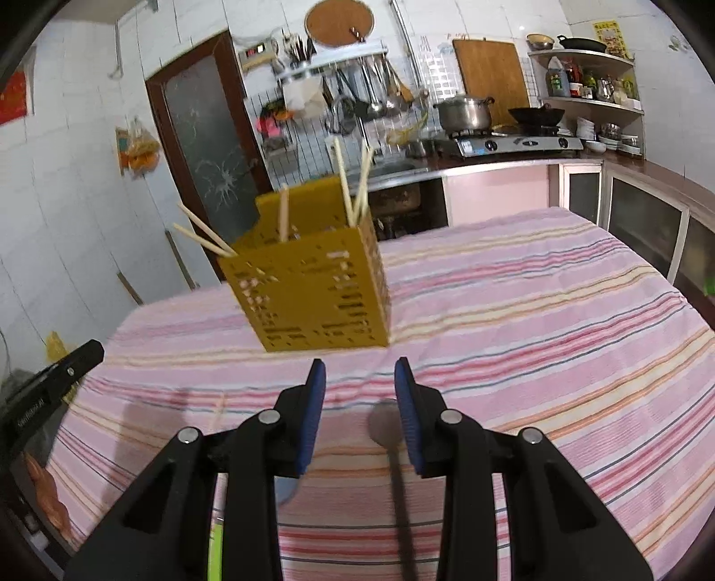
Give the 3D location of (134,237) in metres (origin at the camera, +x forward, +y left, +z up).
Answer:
(1.260, 1.378, 0.341)

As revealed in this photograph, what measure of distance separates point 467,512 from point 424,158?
1393 mm

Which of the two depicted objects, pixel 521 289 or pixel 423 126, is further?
pixel 423 126

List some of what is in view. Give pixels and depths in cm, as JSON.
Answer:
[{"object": "spoon", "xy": [393, 447], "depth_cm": 18.3}]

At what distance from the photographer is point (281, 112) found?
116.0cm

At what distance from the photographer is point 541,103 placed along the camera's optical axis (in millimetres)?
1133

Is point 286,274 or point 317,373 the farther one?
point 286,274

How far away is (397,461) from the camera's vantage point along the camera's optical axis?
0.17 metres

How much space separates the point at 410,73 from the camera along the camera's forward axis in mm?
1103

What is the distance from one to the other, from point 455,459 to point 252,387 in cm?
25.8

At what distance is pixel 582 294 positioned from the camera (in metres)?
0.24

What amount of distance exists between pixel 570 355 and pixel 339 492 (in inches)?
8.86

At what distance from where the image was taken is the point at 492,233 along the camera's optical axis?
39.5cm

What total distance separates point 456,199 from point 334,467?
1027 mm

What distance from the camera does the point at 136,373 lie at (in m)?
0.33

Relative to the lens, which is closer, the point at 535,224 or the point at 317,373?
the point at 317,373

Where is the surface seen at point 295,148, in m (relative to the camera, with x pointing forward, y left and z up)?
(1.354, 0.350, 0.803)

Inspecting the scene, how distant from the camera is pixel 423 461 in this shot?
63mm
